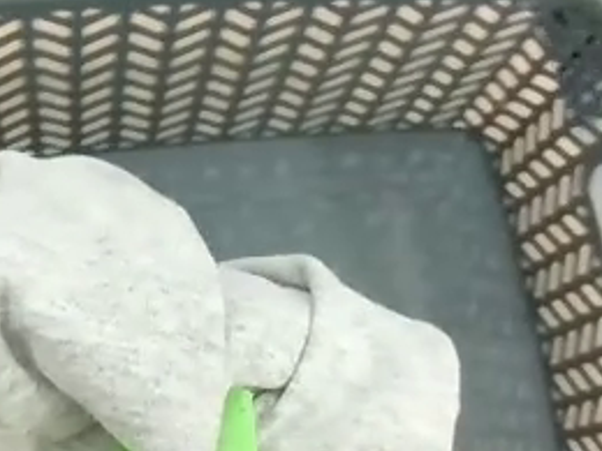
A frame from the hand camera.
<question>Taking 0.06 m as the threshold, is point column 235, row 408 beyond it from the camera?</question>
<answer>yes</answer>
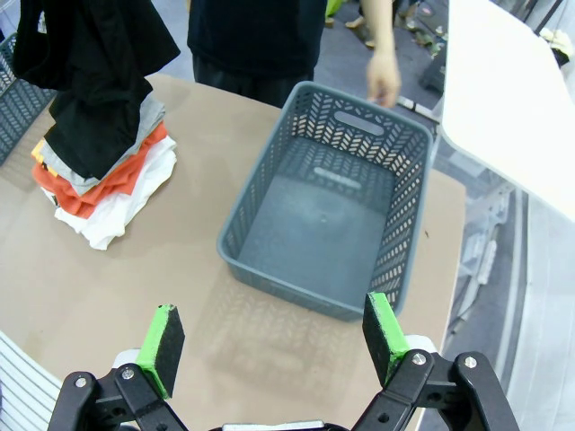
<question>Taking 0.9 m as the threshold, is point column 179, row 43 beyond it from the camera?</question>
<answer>yes</answer>
